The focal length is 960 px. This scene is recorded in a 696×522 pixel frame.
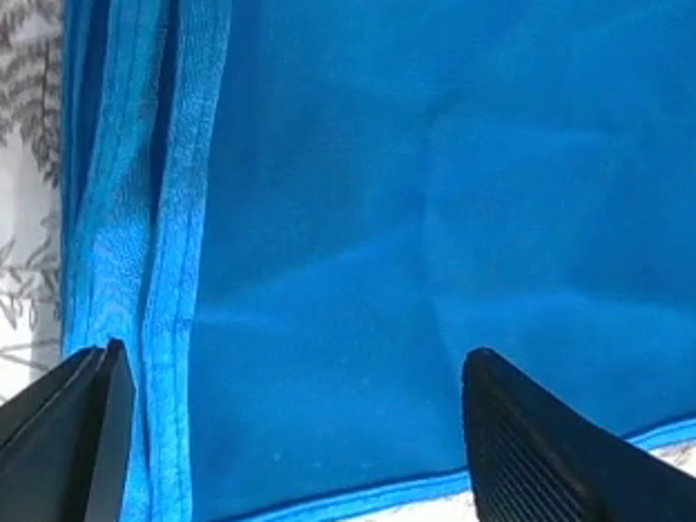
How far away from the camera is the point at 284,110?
15.9cm

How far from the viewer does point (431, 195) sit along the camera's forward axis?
0.612 feet

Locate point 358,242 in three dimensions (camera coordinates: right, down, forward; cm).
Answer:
(0.2, -0.4, 18.3)

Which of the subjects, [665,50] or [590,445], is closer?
[590,445]

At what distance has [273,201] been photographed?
0.169 m

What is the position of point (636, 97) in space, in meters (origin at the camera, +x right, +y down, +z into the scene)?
(0.058, -0.033, 0.194)

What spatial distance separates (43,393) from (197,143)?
5.3cm

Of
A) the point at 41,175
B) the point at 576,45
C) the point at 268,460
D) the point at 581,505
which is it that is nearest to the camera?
the point at 581,505

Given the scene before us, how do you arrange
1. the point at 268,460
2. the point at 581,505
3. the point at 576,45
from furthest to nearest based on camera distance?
the point at 268,460 > the point at 576,45 > the point at 581,505

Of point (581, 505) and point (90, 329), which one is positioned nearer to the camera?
point (581, 505)

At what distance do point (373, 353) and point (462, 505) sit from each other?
7.8 cm

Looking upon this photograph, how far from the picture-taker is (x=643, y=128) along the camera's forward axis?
200mm

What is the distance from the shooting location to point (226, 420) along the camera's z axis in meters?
0.199

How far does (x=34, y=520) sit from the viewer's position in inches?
3.80

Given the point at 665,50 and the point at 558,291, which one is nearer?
the point at 665,50

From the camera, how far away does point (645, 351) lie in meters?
0.250

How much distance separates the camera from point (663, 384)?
0.861 ft

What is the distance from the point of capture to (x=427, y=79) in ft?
0.551

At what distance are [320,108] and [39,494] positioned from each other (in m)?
0.085

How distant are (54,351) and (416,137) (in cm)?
7.6

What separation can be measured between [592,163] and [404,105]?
0.169 feet

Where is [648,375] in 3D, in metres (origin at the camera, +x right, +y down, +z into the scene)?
(0.079, 0.030, 0.257)
